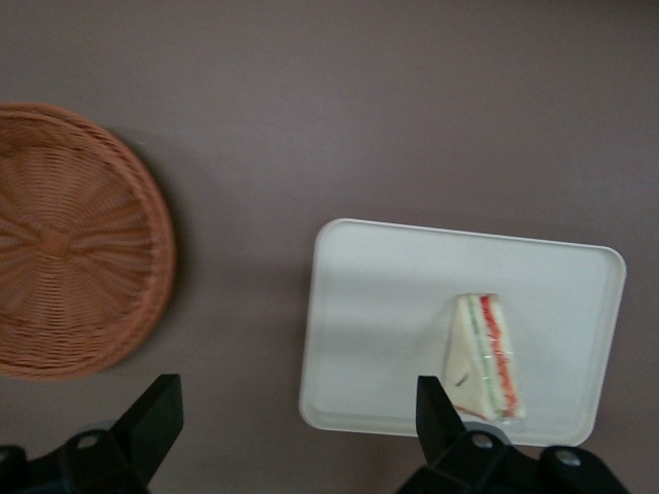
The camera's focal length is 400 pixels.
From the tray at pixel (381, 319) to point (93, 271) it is 343 mm.
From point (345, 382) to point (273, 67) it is 382 mm.
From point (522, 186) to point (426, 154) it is 121 mm.
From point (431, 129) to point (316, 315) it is 258 mm.
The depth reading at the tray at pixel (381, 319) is 487 mm.
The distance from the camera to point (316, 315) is 484 mm.
